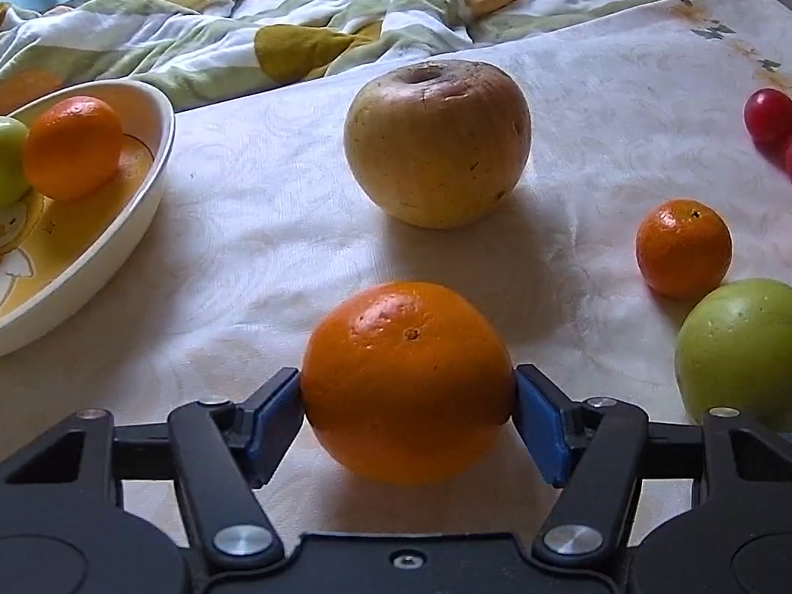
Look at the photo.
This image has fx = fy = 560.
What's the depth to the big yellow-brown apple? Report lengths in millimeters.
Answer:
183
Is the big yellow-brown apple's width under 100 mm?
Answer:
Yes.
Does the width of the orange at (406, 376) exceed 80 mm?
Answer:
No.
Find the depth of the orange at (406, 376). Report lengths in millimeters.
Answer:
122
